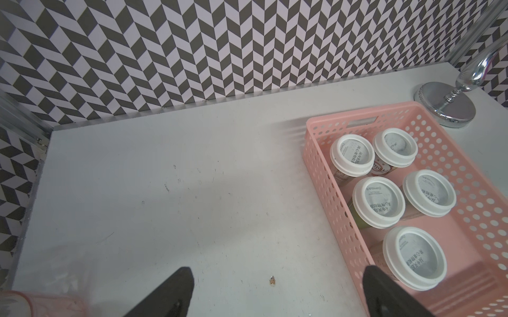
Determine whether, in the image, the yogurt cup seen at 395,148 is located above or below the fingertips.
above

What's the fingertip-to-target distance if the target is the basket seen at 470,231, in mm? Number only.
423

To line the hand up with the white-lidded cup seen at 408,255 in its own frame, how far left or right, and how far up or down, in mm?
184 to the right, then 113 down

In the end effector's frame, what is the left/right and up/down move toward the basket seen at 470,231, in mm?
358 to the right, then 146 down

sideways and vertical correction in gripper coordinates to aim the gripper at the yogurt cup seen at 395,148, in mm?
233 to the right, then 26 down

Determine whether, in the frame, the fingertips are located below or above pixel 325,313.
above

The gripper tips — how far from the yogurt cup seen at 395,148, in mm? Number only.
340

